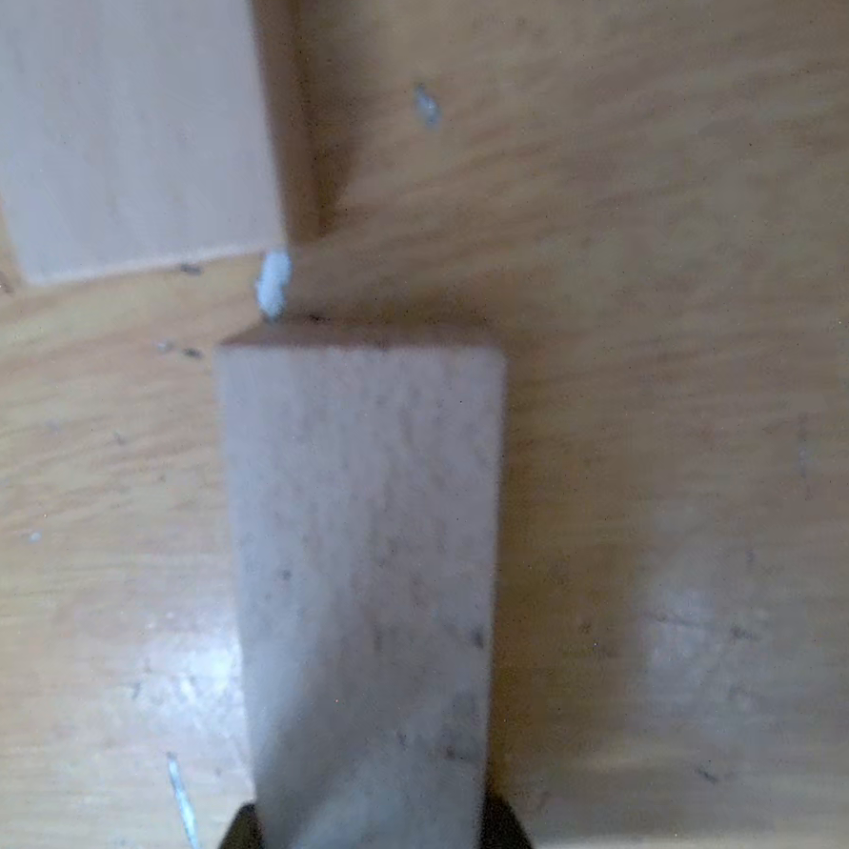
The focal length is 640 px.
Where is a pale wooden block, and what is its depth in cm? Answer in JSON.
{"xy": [383, 598], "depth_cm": 7.1}
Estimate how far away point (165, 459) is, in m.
0.082
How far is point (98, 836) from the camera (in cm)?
10.6
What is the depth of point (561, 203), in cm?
6.6
